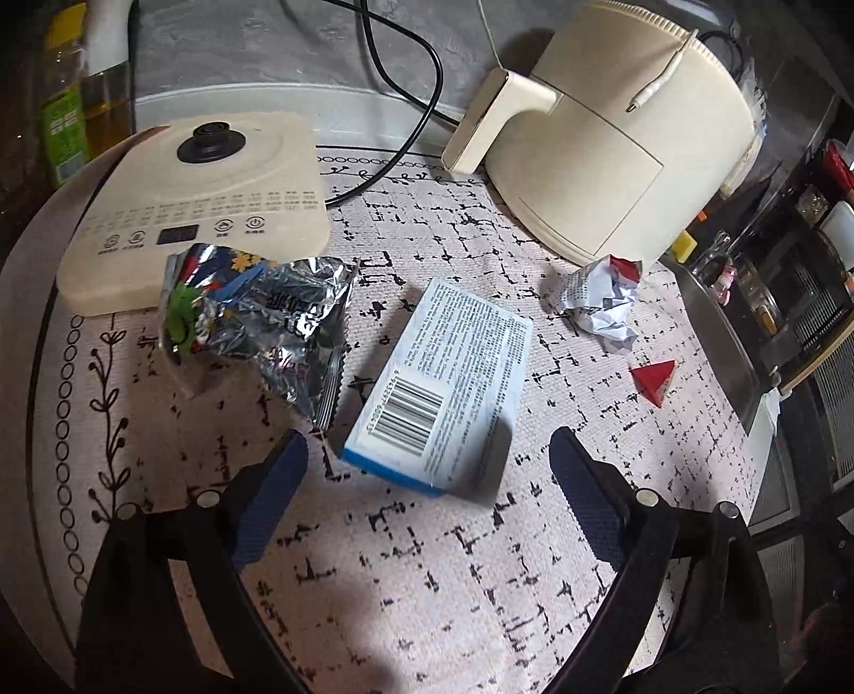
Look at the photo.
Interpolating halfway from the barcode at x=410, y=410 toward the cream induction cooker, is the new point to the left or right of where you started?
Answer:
left
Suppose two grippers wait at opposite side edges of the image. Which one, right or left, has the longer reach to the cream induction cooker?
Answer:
right
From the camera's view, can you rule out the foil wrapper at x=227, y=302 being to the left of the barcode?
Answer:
no
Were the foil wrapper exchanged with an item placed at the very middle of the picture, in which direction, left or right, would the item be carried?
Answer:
left
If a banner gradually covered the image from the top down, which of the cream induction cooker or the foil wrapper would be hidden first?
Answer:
the cream induction cooker
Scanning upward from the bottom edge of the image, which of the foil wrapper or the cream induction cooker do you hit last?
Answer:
the cream induction cooker
